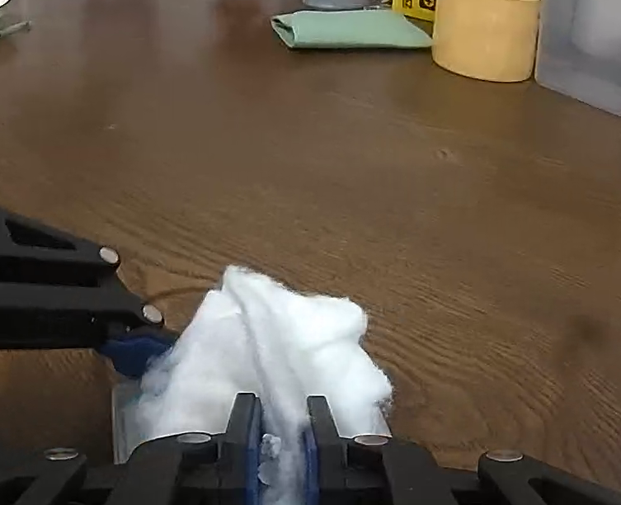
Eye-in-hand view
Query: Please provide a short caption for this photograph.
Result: Robotic grippers handling white cotton
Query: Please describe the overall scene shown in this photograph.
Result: Black gripper jaws with blue pads are positioned around a mass of fluffy white material on a dark brown wooden surface. Another black mechanical arm or gripper reaches in from the left. In the background are a folded green cloth, a pale orange-yellow cylindrical object and part of a translucent container.
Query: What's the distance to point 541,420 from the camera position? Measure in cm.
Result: 20.4 cm
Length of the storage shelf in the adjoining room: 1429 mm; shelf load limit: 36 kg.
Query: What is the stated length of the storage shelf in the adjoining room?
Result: The stated length of the storage shelf is 1429 mm.
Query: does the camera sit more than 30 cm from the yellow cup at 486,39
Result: yes
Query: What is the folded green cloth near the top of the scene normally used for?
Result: A cloth of this kind is normally used for wiping or cleaning surfaces.
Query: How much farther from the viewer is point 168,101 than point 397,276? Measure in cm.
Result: 15.9 cm
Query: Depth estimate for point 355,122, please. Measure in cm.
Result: 40.4 cm
